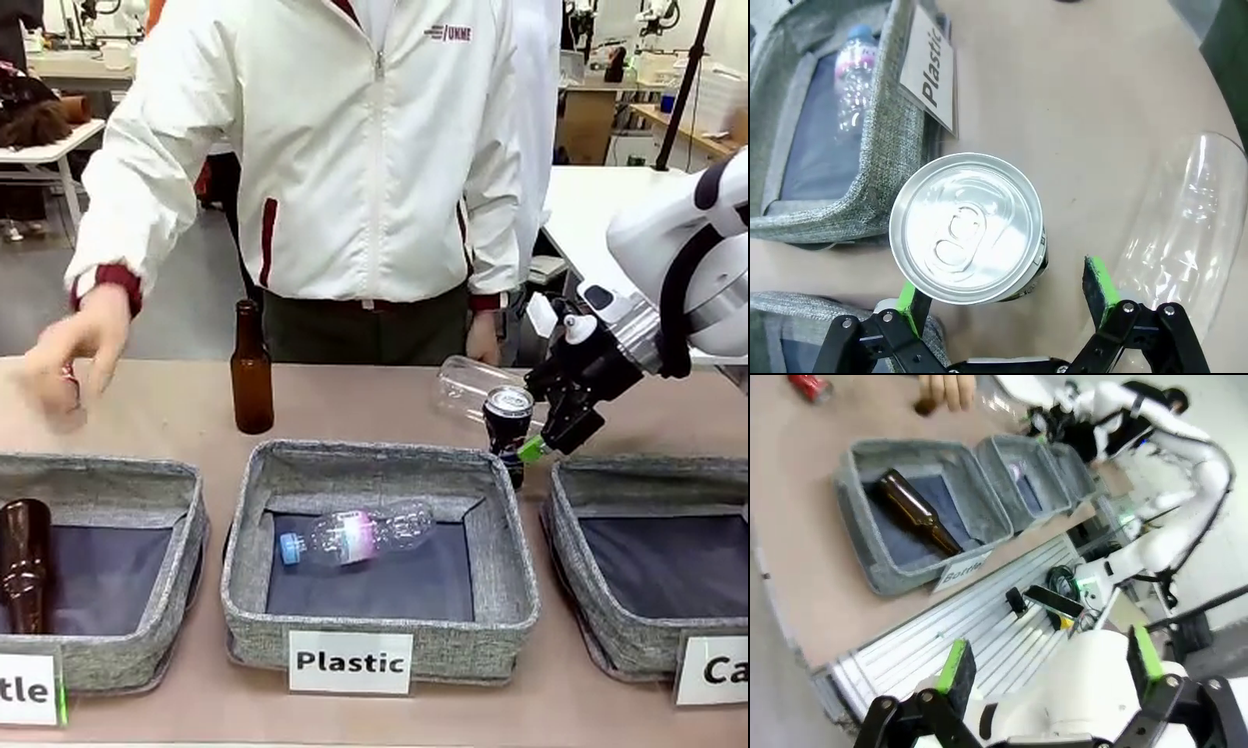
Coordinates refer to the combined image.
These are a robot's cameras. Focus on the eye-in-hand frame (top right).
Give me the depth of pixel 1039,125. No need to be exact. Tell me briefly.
Approximately 246 mm.

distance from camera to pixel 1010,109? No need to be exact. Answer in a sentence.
Its depth is about 255 mm.

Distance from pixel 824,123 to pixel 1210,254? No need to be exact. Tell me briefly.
Roughly 410 mm.

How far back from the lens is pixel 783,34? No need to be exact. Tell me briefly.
About 253 mm from the camera.

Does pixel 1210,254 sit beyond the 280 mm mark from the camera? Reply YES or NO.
NO

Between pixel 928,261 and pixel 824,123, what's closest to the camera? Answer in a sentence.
It looks like pixel 928,261 is nearer.

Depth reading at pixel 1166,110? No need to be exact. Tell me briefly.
Looks like 238 mm.

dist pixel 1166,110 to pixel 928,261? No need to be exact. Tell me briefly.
About 261 mm apart.

